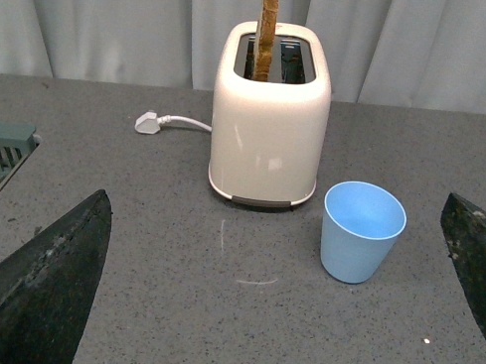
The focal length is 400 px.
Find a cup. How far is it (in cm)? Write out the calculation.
Position in the image: (364, 218)
Opposite edges: (357, 283), (368, 183)
Size in the image = √((368 - 357)² + (283 - 183)²) = 101 px
True size ≈ 10.2 cm
Depth = focal length × true size / size in the image = 400 × 10.2 / 101 = 40.4 cm
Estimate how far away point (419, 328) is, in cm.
37.3
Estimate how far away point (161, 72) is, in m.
0.74
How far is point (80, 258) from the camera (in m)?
0.08
